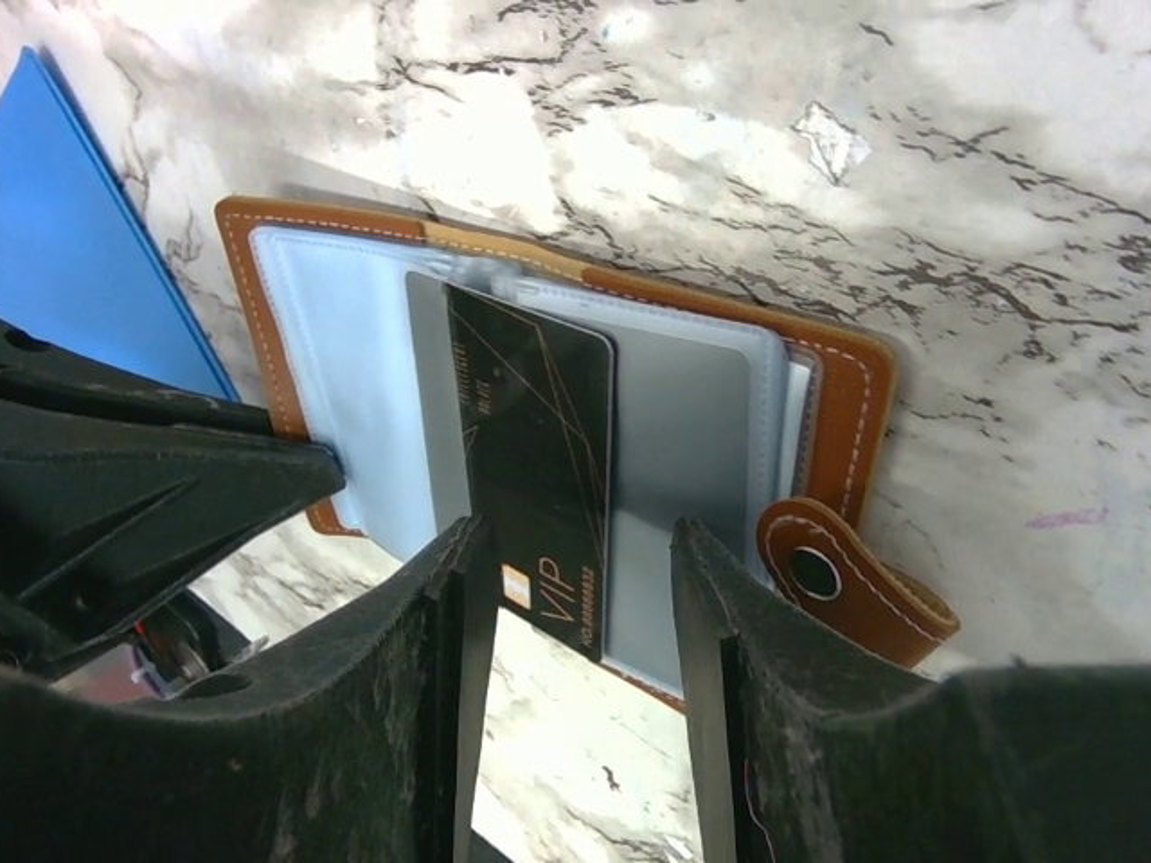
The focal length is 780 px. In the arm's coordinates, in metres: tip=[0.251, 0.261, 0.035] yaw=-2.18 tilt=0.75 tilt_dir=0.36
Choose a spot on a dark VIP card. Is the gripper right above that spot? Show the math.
Dark VIP card: pixel (535, 364)
Where the gripper would land: (619, 508)
Gap right in the picture ≈ -0.019 m
Gap up in the picture ≈ 0.028 m
Picture right, in the arm's axes = (cos(yaw), sin(yaw)) = (cos(-2.18), sin(-2.18)) = (-0.572, -0.820)
Picture up, in the arm's axes = (-sin(yaw), cos(yaw)) = (0.820, -0.572)
Move = gap right × picture right + gap up × picture up = -0.019 × (-0.572, -0.820) + 0.028 × (0.820, -0.572) = (0.034, 0.000) m
Target = tip + move = (0.251, 0.261) + (0.034, 0.000) = (0.285, 0.261) m
Distance to move = √(0.034² + 0.000²) = 0.034 m
Lined up (within 0.02 m)? 0.034 ≥ 0.02, so no
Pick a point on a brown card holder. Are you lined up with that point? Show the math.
Brown card holder: pixel (862, 597)
Where the gripper would land: (619, 508)
Gap right in the picture ≈ 0.051 m
Gap up in the picture ≈ 0.002 m
Picture right, in the arm's axes = (cos(yaw), sin(yaw)) = (cos(-2.18), sin(-2.18)) = (-0.572, -0.820)
Picture up, in the arm's axes = (-sin(yaw), cos(yaw)) = (0.820, -0.572)
Move = gap right × picture right + gap up × picture up = 0.051 × (-0.572, -0.820) + 0.002 × (0.820, -0.572) = (-0.028, -0.043) m
Target = tip + move = (0.251, 0.261) + (-0.028, -0.043) = (0.223, 0.218) m
Distance to move = √((-0.028)² + (-0.043)²) = 0.051 m
Lined up (within 0.02 m)? 0.051 ≥ 0.02, so no
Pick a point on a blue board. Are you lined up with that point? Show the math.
Blue board: pixel (36, 247)
Where the gripper would land: (619, 508)
Gap right in the picture ≈ -0.277 m
Gap up in the picture ≈ 0.016 m
Picture right, in the arm's axes = (cos(yaw), sin(yaw)) = (cos(-2.18), sin(-2.18)) = (-0.572, -0.820)
Picture up, in the arm's axes = (-sin(yaw), cos(yaw)) = (0.820, -0.572)
Move = gap right × picture right + gap up × picture up = -0.277 × (-0.572, -0.820) + 0.016 × (0.820, -0.572) = (0.172, 0.218) m
Target = tip + move = (0.251, 0.261) + (0.172, 0.218) = (0.423, 0.479) m
Distance to move = √(0.172² + 0.218²) = 0.278 m
Lined up (within 0.02 m)? 0.278 ≥ 0.02, so no
